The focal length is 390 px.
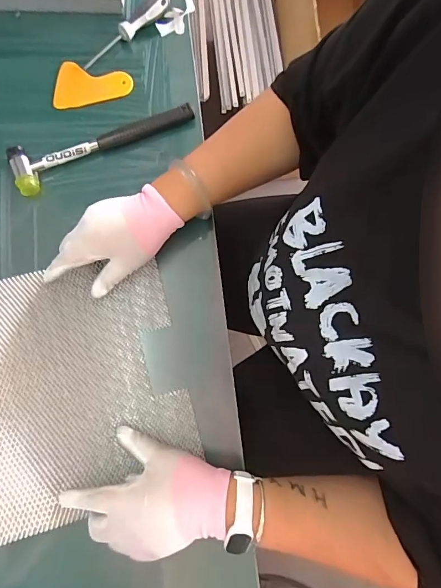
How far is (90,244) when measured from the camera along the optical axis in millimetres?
409

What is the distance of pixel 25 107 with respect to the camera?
2.372 feet

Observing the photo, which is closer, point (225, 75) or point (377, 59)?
point (377, 59)

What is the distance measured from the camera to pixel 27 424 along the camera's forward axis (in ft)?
1.450

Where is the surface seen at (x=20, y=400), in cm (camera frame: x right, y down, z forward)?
(-23.0, 11.8, 44.6)

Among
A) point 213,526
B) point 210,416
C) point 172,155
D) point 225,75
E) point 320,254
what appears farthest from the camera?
point 172,155

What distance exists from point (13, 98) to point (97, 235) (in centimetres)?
49.7

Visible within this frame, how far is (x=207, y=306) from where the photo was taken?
57.1cm

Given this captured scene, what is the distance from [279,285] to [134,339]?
208 mm

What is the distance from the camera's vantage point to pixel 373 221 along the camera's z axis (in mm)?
276

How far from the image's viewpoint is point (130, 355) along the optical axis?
0.466m

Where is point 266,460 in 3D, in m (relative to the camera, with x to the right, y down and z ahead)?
(0.077, 0.288, 0.709)

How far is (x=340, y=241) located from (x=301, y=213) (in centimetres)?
3.7

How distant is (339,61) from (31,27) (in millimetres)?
510

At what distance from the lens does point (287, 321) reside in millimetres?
341

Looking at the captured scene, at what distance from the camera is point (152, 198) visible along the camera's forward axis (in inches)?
16.89

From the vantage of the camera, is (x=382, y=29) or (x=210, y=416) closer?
(x=382, y=29)

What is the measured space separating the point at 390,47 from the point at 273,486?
1.268ft

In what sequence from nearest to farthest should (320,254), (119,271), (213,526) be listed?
(320,254), (213,526), (119,271)

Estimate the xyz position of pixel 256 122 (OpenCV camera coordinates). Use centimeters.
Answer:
(3.9, -19.8, 43.7)

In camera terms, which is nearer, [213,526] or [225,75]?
[213,526]

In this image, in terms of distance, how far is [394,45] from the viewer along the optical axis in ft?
0.786

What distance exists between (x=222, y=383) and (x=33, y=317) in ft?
0.851
